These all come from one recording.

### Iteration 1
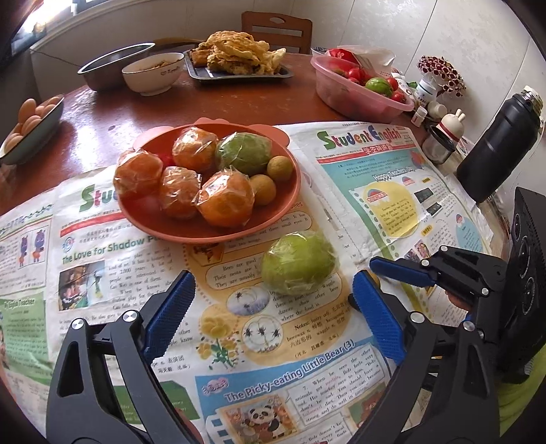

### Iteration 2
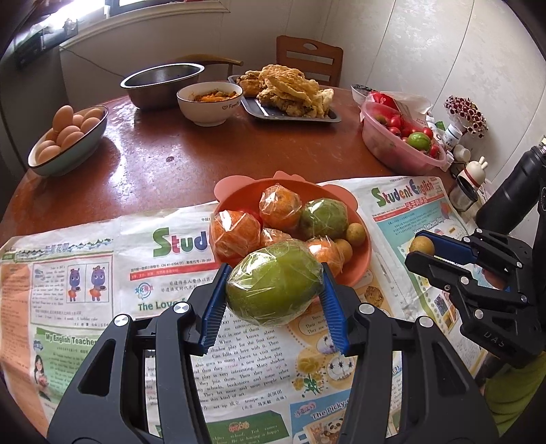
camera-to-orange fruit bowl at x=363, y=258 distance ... 19.2 centimeters
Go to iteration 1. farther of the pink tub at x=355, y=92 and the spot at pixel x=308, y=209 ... the pink tub at x=355, y=92
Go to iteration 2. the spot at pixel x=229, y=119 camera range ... 35.3 centimeters
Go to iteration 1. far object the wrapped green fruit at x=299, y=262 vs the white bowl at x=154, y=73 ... the white bowl
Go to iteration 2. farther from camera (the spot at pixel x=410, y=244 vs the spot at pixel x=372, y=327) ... the spot at pixel x=410, y=244
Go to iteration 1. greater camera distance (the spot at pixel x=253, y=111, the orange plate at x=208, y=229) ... the spot at pixel x=253, y=111
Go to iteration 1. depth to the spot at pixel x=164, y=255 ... 14.2 centimeters
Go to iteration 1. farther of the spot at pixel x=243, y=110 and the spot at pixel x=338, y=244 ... the spot at pixel x=243, y=110
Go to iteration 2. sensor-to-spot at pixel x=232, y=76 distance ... 47.7 centimeters
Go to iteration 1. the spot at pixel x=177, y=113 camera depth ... 24.8 centimeters
